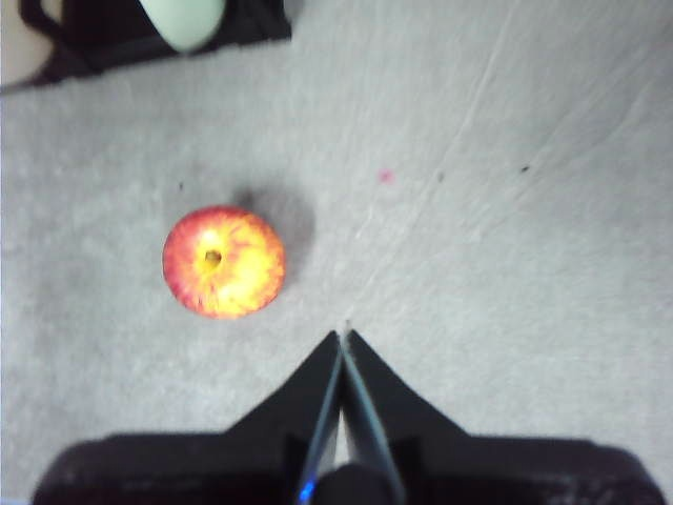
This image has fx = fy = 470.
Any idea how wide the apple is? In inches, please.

3.0

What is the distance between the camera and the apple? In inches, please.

11.5

